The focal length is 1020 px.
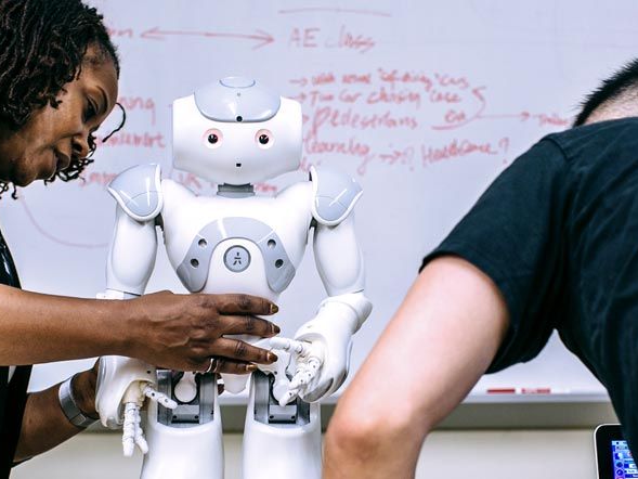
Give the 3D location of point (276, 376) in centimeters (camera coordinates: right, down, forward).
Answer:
(-6, 18, 137)

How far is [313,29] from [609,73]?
23.2 inches

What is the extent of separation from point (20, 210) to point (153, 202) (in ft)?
2.20

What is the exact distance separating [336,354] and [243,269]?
16 centimetres

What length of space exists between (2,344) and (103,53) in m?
0.46

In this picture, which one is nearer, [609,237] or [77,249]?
[609,237]

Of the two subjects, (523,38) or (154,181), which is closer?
(154,181)

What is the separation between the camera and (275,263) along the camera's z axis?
52.9 inches

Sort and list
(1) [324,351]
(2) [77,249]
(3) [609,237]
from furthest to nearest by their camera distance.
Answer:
(2) [77,249] → (1) [324,351] → (3) [609,237]

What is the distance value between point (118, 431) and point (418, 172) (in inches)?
29.7

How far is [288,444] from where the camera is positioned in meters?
1.34

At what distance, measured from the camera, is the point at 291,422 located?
1.36 meters

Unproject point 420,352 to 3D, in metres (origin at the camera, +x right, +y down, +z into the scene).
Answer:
(0.07, 0.08, 0.71)

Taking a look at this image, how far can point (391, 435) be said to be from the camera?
70cm

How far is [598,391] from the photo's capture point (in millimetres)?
1968

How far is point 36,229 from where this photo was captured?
6.31ft

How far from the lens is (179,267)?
53.5 inches

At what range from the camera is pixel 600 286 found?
74 centimetres

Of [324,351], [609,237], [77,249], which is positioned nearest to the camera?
[609,237]

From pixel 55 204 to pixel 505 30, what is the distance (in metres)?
0.93

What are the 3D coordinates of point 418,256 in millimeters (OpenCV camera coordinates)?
(191, 32, 1976)

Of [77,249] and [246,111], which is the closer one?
[246,111]

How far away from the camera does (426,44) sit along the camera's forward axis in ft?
6.56
